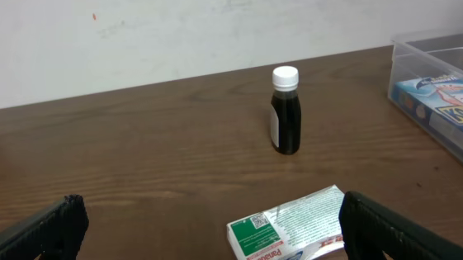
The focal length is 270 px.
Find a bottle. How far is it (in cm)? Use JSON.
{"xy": [285, 114], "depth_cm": 32.9}
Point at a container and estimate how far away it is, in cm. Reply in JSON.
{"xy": [429, 77], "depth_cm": 33.0}
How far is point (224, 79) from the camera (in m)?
0.58
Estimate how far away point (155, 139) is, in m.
0.43
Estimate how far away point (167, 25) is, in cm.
55.4
